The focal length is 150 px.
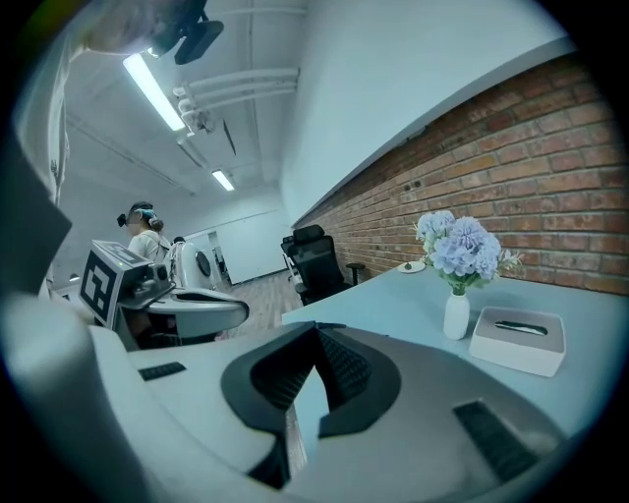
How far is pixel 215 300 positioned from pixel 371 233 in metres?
1.146

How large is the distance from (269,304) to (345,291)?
221.6 centimetres

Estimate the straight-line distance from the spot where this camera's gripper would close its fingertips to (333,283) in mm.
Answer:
1488

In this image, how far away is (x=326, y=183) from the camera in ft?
4.283

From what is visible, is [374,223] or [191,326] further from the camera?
[374,223]

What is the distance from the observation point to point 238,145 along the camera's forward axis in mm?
2328

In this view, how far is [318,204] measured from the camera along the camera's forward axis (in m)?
2.030

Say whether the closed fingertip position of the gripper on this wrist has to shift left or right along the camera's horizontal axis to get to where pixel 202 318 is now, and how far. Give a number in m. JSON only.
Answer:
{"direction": "left", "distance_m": 0.103}

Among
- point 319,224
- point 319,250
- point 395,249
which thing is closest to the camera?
point 395,249

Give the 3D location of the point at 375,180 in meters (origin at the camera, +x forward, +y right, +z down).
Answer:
(0.896, 0.396, -0.461)

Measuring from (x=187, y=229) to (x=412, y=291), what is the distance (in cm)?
573.8

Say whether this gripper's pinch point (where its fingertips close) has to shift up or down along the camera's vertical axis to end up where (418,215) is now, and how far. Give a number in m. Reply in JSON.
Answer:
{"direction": "up", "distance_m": 0.232}

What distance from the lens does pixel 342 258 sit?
1.813m

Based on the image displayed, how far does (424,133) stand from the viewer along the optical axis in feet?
1.560

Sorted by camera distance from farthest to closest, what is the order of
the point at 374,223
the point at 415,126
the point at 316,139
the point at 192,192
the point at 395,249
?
the point at 192,192, the point at 316,139, the point at 374,223, the point at 395,249, the point at 415,126

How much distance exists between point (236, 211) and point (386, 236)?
4.593 m

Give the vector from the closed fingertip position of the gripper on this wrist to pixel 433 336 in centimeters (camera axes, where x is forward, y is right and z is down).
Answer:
(18.4, 31.0, 17.1)

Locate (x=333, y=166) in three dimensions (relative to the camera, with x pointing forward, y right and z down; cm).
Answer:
(109.2, 13.9, -66.5)

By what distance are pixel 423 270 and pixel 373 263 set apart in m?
0.543

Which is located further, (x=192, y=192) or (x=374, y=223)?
(x=192, y=192)

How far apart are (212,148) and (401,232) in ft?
9.106

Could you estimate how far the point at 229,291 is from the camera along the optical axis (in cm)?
396.8

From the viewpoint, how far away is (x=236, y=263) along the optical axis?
4.326 metres

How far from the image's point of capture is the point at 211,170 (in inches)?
92.84

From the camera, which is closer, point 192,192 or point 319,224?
point 319,224

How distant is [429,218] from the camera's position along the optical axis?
0.818 ft

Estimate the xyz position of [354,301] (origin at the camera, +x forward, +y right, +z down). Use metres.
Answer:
(0.612, 0.164, 0.223)
